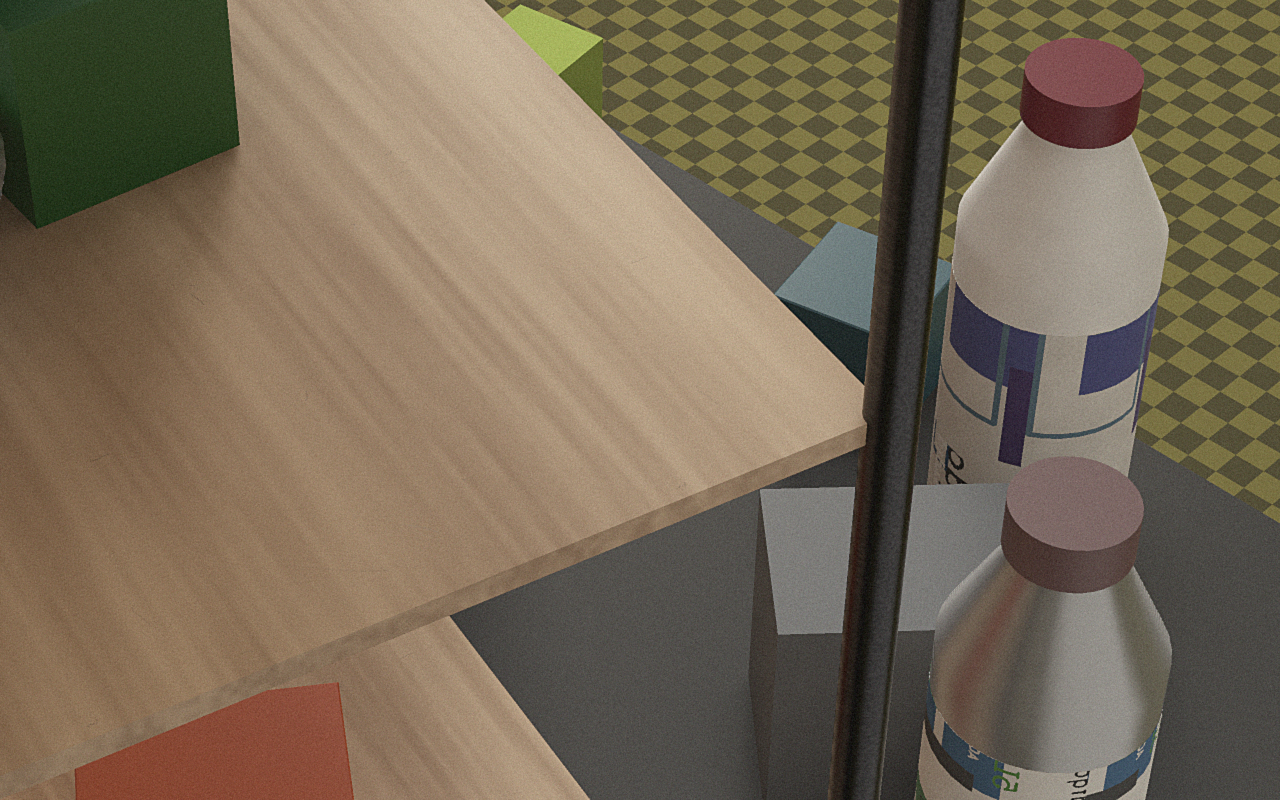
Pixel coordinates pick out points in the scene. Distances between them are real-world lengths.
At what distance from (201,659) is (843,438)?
0.415 ft

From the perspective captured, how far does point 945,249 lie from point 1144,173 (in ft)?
4.368

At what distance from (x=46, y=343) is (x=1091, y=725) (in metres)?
0.248

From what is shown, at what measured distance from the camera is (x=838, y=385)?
561 millimetres

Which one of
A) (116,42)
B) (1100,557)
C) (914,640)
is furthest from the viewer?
(914,640)

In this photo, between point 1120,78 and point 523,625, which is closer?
point 1120,78

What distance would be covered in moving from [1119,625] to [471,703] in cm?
20.4

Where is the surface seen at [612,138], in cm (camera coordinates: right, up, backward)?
(-0.6, 5.4, -61.7)

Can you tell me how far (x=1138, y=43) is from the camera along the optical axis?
2.288 m

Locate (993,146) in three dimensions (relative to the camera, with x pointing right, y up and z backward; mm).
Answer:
(259, 186, -2187)

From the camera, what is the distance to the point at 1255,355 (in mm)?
2016

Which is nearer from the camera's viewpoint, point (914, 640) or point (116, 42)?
point (116, 42)

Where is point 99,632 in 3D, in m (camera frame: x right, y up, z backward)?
(-0.092, -0.040, -0.510)

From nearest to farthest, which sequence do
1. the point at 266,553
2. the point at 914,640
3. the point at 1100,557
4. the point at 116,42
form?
the point at 266,553 < the point at 116,42 < the point at 1100,557 < the point at 914,640

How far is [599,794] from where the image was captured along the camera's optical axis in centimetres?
77.7

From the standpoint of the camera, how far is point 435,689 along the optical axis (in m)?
0.796

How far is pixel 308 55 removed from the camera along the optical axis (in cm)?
63.8

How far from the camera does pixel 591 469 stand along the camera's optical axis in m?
0.542

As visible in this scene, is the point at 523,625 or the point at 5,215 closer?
the point at 5,215

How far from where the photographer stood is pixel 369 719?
2.584 feet

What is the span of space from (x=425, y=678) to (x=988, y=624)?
0.631 feet

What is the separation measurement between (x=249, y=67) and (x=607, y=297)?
0.107m

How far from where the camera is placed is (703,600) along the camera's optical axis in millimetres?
830
